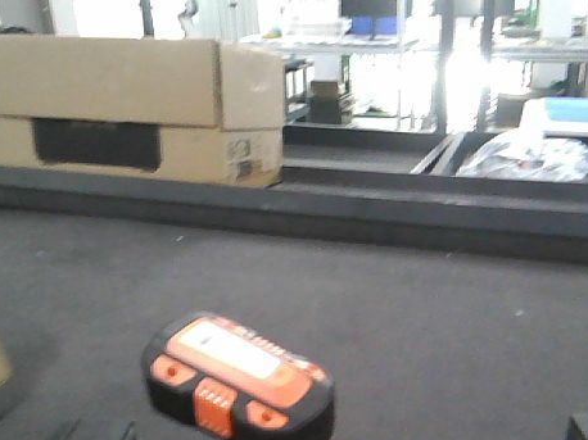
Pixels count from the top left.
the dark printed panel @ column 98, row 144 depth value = 109.0 cm
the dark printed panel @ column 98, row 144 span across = 7.0 cm
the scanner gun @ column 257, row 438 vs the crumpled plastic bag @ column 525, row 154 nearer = the scanner gun
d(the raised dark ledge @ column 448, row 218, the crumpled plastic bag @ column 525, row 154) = 72.7 cm
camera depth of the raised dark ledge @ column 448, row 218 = 93.3 cm
